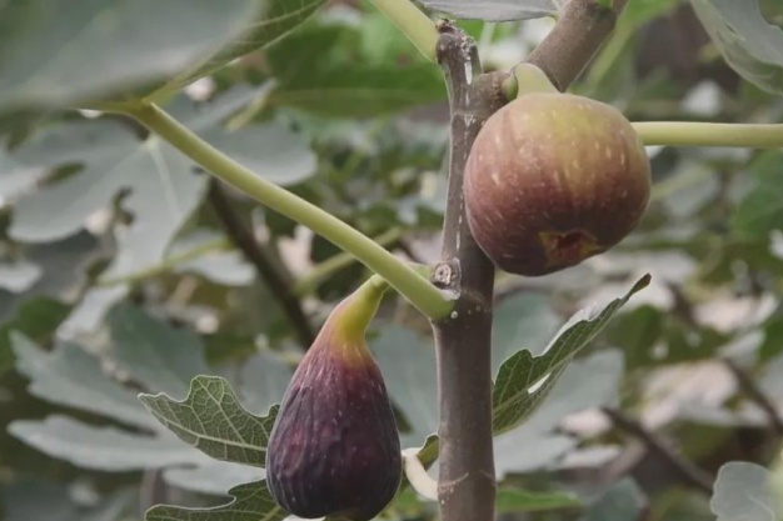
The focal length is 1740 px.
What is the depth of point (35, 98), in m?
0.326
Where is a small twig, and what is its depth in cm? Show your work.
Pixel: (262, 262)
Edges: (210, 181), (313, 341)
Size in the image = √((313 - 210)² + (341 - 181)²) = 190 px
True size ≈ 10.5 cm
Depth = focal length × true size / size in the image = 1740 × 10.5 / 190 = 96.2 cm
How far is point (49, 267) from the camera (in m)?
1.047
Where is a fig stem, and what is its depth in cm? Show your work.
Pixel: (294, 209)
Edges: (121, 104), (452, 309)
Size in the image = √((452 - 121)² + (309 - 104)²) = 389 px
True size ≈ 11.4 cm
Depth = focal length × true size / size in the image = 1740 × 11.4 / 389 = 51.0 cm
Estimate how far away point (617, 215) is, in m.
0.470
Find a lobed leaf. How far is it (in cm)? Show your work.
Pixel: (548, 364)
Edges: (494, 415), (648, 275)
Size in the image = √((648 - 494)² + (415 - 275)²) = 208 px
True size ≈ 6.6 cm
Depth = focal length × true size / size in the image = 1740 × 6.6 / 208 = 55.2 cm
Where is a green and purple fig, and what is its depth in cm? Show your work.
Pixel: (335, 424)
Edges: (323, 516), (353, 294)
Size in the image = √((353 - 323)² + (516 - 294)²) = 224 px
True size ≈ 6.7 cm
Depth = focal length × true size / size in the image = 1740 × 6.7 / 224 = 52.0 cm
